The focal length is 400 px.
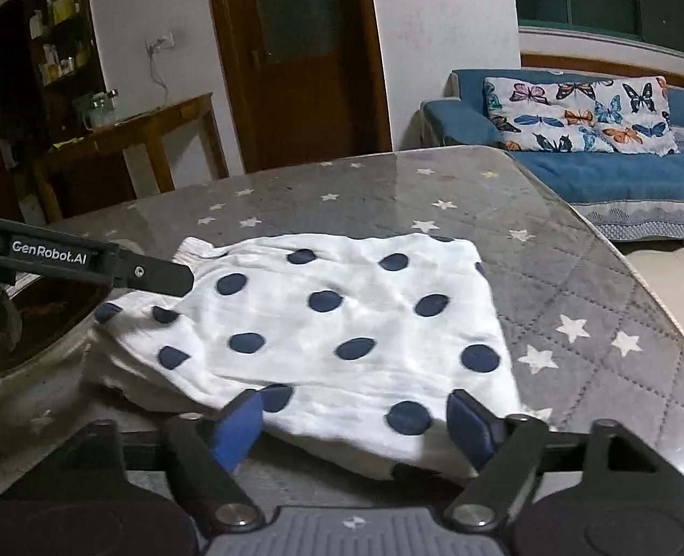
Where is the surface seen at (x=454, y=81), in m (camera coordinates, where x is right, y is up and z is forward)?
(0.569, 1.019, 1.835)

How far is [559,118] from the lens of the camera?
1.627 meters

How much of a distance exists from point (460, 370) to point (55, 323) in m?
0.371

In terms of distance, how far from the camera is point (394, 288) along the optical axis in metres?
0.224

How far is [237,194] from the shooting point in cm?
53.1

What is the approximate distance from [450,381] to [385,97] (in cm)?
207.3

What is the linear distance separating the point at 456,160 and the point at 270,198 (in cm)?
25.5

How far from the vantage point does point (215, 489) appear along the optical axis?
6.1 centimetres

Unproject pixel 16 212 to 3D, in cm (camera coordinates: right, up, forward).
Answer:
(-296.6, 64.3, 272.4)

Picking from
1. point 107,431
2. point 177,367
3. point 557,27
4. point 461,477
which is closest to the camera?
point 107,431

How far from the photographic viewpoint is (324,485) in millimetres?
154

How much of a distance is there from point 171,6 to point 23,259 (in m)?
2.380

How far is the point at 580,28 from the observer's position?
6.850 feet

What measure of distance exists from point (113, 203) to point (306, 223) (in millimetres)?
2526

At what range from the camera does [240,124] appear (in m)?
2.110

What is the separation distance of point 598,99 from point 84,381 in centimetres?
225.7

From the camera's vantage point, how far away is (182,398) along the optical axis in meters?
0.183

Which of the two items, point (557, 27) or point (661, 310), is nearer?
point (661, 310)

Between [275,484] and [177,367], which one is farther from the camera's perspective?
[177,367]

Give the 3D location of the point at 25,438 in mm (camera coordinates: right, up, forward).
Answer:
(-214, -103, 190)

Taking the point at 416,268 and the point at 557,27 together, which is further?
the point at 557,27

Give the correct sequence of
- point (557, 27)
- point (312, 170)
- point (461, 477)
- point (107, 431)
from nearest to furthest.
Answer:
1. point (107, 431)
2. point (461, 477)
3. point (312, 170)
4. point (557, 27)

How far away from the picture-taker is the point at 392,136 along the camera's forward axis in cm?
209.7
